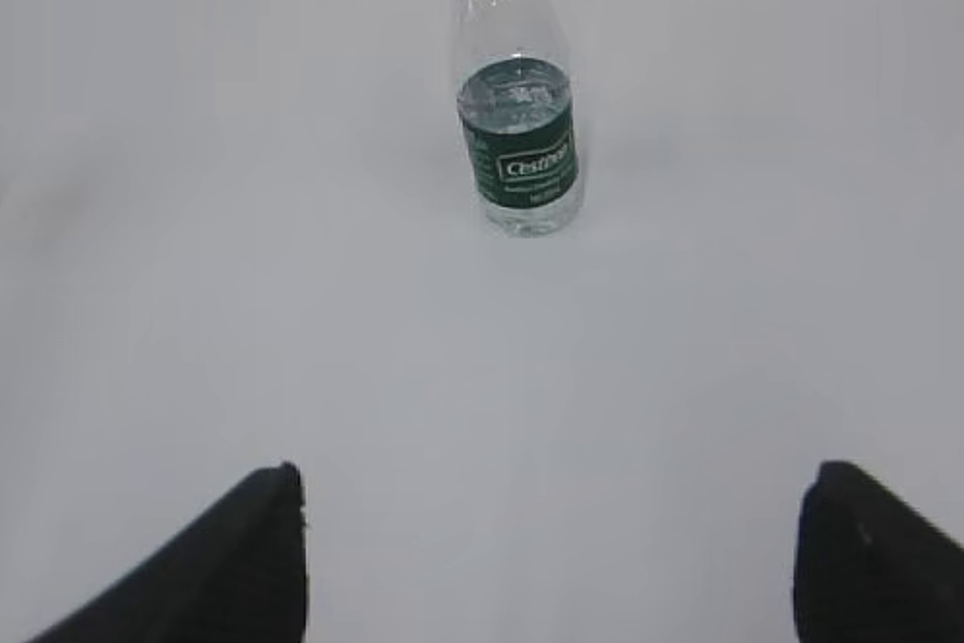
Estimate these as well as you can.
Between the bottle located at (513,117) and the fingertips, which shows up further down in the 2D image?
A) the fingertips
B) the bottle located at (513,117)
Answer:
A
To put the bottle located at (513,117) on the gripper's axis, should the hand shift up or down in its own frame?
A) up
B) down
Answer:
B
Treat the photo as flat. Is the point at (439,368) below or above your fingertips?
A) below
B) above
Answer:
B
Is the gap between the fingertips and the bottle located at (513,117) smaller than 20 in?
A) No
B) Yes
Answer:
B
